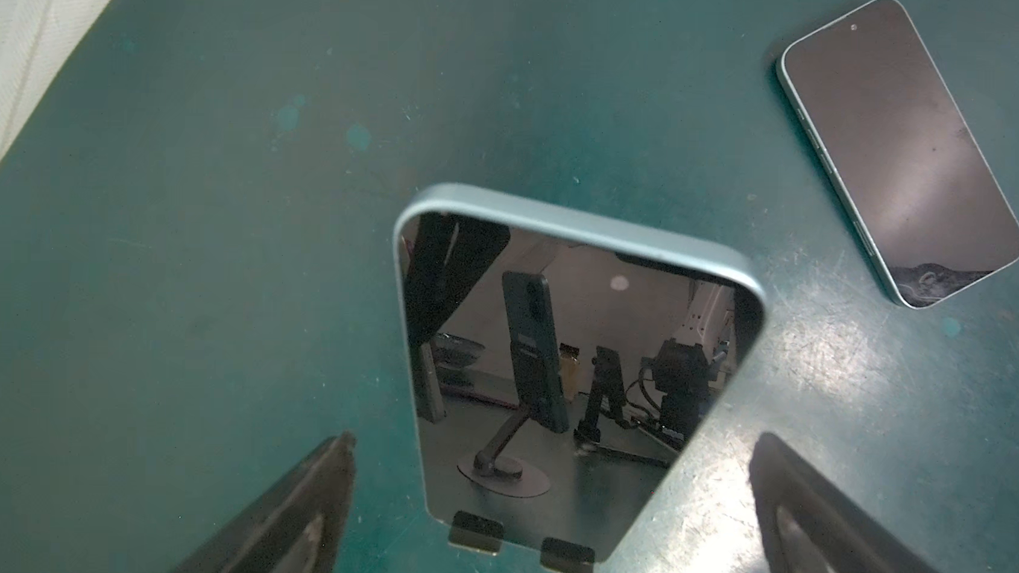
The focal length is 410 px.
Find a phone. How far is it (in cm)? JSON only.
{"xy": [932, 217], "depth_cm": 21.4}
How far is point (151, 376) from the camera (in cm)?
23.6
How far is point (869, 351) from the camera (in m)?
0.217
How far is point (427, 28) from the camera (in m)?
0.242
